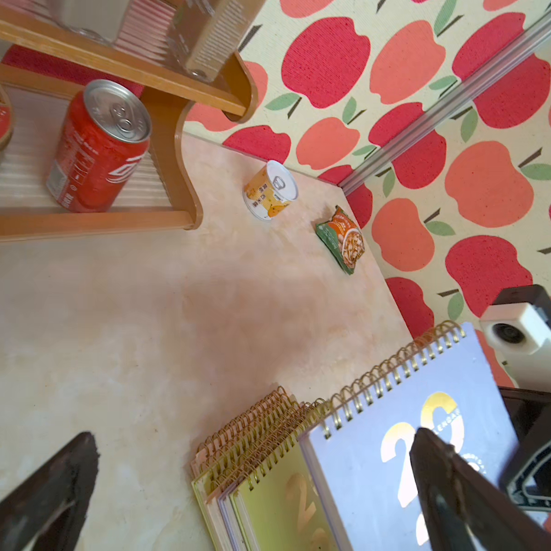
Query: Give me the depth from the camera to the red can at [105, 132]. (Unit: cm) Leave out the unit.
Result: 23.3
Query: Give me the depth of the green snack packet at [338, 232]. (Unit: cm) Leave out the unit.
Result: 64.5
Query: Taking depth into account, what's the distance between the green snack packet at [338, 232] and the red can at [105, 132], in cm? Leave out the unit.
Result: 50.8
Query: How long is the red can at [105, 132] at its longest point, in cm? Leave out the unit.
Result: 11.4
